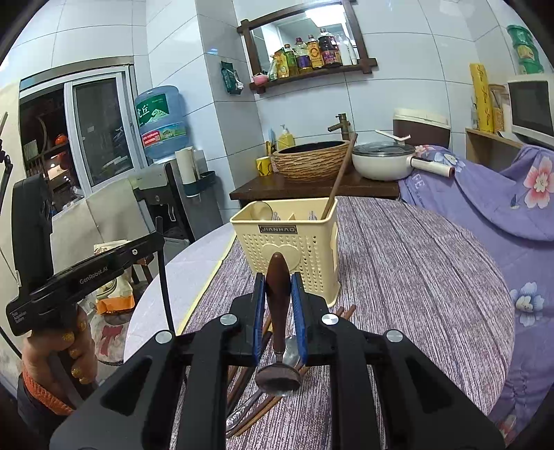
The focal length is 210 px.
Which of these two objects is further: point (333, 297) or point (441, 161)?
point (441, 161)

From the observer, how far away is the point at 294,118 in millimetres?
1189

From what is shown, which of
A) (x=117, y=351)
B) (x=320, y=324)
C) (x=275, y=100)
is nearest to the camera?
(x=320, y=324)

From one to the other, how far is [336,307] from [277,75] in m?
1.216

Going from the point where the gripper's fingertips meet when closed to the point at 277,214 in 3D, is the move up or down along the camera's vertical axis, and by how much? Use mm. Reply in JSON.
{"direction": "up", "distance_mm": 50}

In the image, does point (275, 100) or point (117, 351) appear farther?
point (275, 100)

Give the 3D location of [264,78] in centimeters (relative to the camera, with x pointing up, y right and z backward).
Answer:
(85.6, -7.5, -104.7)

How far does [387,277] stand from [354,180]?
1.957ft

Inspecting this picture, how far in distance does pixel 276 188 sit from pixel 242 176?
11.34 inches

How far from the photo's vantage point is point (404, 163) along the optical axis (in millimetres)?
672

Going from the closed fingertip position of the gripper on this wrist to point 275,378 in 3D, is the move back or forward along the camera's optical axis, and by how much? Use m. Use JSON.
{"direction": "back", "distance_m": 0.032}

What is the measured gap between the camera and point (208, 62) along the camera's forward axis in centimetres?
83.1

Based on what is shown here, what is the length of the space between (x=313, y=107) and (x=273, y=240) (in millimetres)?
1109

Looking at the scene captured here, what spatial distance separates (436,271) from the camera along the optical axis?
0.296 metres

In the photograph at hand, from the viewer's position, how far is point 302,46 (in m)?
0.884

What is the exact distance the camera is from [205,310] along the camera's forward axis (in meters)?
0.352

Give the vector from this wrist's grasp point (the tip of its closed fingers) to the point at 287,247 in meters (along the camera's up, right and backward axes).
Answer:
(0.005, 0.013, -0.149)

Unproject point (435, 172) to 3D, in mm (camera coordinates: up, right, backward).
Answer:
(176, 550, -576)

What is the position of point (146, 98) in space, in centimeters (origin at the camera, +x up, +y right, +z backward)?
(62.5, -65.2, -78.5)

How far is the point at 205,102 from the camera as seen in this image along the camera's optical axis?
94.0 cm

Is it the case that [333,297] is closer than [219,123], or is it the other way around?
[333,297]

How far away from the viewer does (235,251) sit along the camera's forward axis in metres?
0.524

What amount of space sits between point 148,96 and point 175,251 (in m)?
0.887

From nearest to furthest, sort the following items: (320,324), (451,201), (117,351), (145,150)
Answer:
(320,324)
(117,351)
(451,201)
(145,150)

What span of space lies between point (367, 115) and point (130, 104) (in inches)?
55.84

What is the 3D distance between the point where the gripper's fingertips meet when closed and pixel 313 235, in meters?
0.133

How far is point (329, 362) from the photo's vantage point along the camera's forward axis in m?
0.063
